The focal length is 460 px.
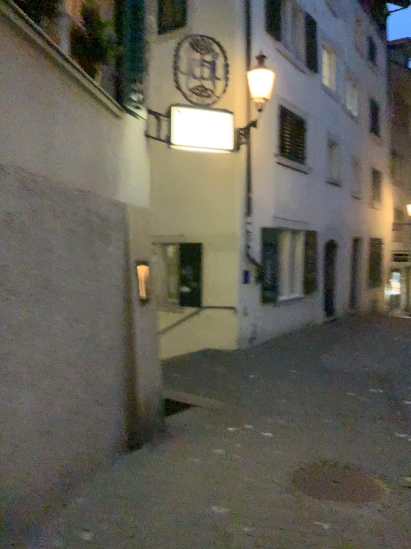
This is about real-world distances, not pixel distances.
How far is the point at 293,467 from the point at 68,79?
11.0ft

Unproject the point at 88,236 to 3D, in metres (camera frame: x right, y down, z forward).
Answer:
(-0.82, -0.23, 3.21)

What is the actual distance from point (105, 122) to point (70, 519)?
268cm

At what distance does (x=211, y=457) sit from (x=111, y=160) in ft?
8.61

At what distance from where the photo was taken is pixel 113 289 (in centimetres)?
374

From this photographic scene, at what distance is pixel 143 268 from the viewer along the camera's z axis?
4379 millimetres

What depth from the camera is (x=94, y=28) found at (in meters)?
3.18

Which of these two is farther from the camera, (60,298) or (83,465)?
(83,465)

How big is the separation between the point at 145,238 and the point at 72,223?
1720 millimetres

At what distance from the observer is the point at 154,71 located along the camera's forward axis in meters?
4.25

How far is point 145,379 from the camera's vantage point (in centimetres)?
429

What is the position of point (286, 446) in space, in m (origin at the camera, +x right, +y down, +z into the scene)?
(0.79, 1.71, 4.41)

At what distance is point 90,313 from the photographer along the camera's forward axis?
10.7ft

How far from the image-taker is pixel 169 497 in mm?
3059

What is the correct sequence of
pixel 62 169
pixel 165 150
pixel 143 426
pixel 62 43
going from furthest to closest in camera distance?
pixel 165 150 → pixel 143 426 → pixel 62 169 → pixel 62 43

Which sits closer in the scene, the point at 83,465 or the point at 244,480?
the point at 83,465

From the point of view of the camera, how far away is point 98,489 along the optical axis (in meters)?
3.10

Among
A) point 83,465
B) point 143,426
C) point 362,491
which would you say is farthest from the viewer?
point 143,426

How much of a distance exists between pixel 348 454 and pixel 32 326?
3.22 m

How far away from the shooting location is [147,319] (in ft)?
14.4

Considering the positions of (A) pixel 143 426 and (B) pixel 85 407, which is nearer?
(B) pixel 85 407

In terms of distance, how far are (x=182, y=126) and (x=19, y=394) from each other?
3391 mm

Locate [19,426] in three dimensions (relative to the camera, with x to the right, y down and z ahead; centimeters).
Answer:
(-93, 79, 230)
